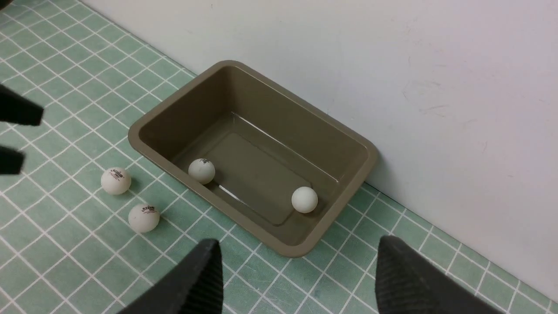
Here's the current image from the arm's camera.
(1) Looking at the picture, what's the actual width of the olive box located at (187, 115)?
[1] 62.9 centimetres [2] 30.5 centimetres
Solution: [2] 30.5 centimetres
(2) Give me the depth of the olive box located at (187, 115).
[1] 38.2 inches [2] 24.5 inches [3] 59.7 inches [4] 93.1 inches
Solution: [2] 24.5 inches
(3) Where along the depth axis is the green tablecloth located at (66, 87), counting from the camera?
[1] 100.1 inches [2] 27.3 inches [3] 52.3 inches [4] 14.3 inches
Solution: [2] 27.3 inches
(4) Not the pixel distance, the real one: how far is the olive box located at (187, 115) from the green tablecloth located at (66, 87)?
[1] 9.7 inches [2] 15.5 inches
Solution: [1] 9.7 inches
